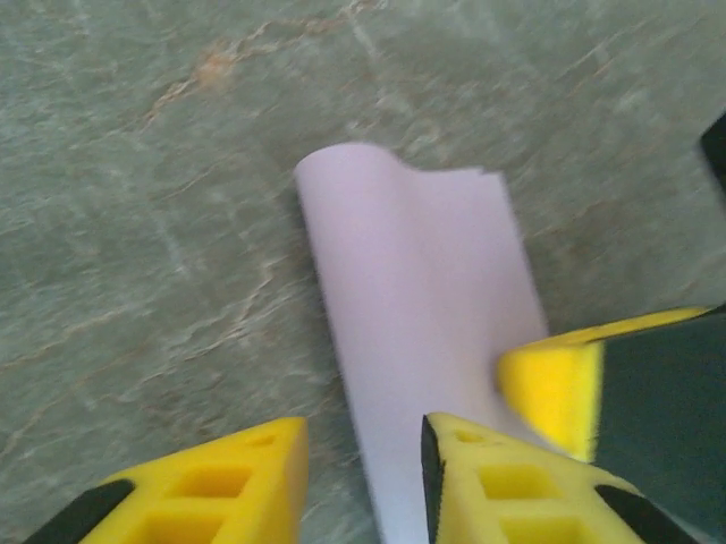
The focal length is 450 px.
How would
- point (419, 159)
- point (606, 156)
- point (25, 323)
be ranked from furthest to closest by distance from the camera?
point (606, 156) > point (419, 159) > point (25, 323)

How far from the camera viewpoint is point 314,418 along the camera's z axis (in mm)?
136

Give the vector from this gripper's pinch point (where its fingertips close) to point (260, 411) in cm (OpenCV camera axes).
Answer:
(-3.0, 0.6, 3.7)

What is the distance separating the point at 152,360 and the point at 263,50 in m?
0.114

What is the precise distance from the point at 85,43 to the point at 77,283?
3.07 inches

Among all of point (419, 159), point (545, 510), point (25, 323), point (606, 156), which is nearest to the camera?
point (545, 510)

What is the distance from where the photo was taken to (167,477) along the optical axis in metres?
0.067

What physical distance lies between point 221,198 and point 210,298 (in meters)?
0.033

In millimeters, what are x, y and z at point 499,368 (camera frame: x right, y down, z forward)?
(50, 34, 156)

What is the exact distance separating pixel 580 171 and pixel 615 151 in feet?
0.097

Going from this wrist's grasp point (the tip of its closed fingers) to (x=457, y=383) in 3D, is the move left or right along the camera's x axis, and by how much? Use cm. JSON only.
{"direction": "right", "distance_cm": 3.3}

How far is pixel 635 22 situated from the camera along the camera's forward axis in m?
0.250

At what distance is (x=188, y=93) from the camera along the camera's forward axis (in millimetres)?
147

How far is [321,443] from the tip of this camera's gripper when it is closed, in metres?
0.046

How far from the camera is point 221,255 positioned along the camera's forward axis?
13.8cm

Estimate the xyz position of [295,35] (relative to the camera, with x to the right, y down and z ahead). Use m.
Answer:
(-0.023, -0.090, 0.168)

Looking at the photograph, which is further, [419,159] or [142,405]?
[419,159]

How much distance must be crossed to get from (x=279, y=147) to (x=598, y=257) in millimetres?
143

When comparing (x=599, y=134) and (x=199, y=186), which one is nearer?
(x=199, y=186)

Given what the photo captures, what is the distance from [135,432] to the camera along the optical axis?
0.389 feet

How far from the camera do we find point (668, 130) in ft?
0.772

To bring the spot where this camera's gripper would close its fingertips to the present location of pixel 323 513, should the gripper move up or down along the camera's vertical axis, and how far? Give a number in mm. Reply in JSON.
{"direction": "down", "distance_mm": 36}

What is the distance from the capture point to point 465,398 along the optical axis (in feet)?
0.495

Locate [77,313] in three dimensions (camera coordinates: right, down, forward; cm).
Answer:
(-7.6, 1.1, 12.1)

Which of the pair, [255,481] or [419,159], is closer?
[255,481]

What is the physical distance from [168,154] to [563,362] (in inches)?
5.35

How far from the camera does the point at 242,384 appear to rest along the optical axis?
0.429 feet
